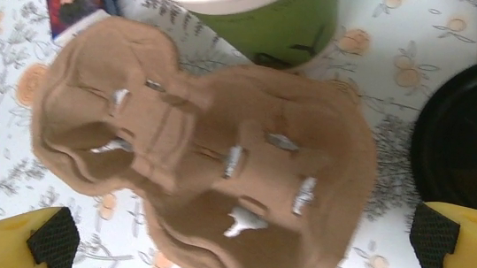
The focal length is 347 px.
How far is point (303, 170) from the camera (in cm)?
20.1
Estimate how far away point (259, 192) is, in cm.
20.5
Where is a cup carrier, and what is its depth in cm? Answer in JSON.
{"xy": [211, 161], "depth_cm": 20.2}
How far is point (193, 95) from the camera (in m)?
0.195
